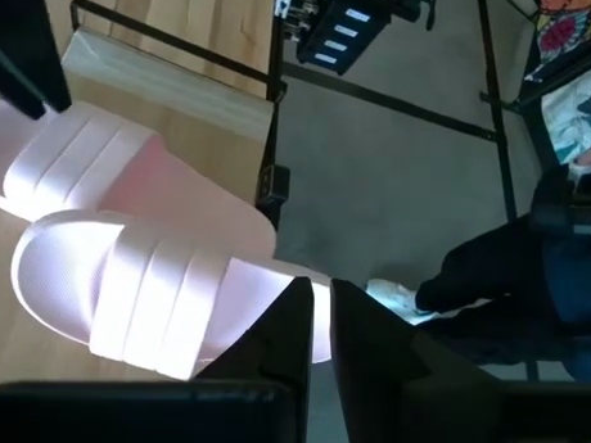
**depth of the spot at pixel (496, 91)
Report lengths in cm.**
225.4

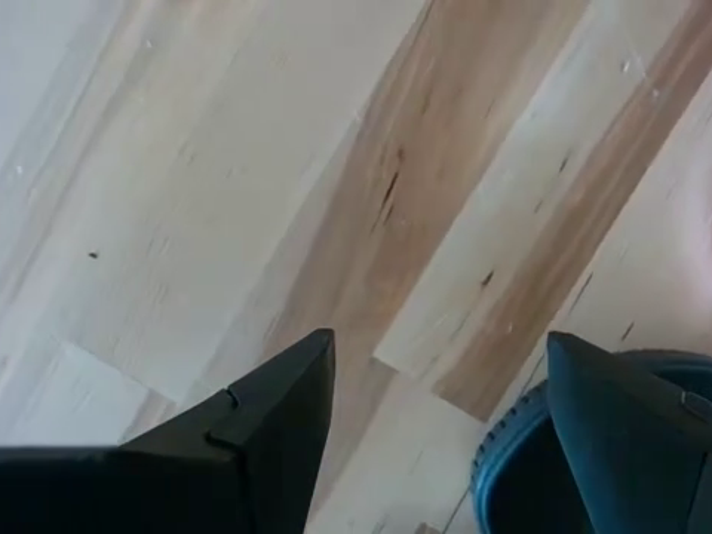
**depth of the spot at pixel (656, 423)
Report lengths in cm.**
6.3

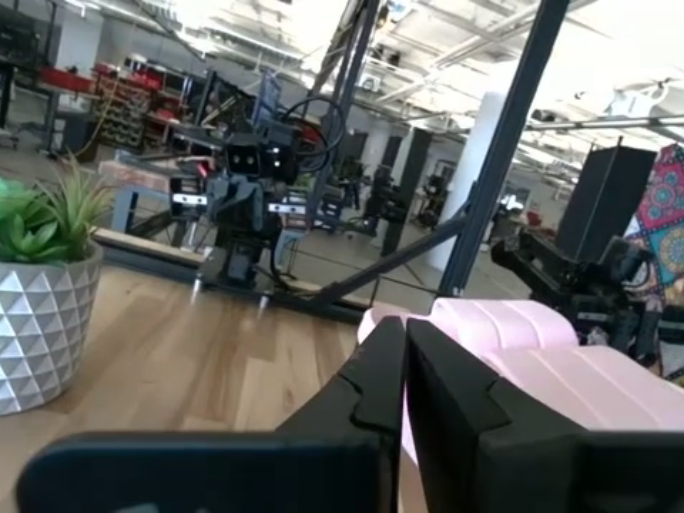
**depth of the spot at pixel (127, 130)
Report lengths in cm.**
520.6

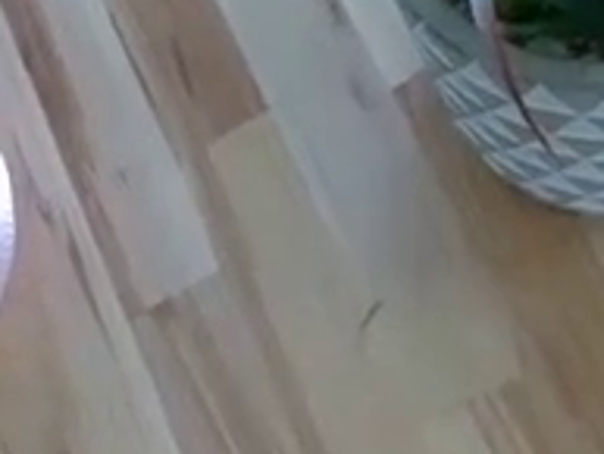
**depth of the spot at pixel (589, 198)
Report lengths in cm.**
33.6

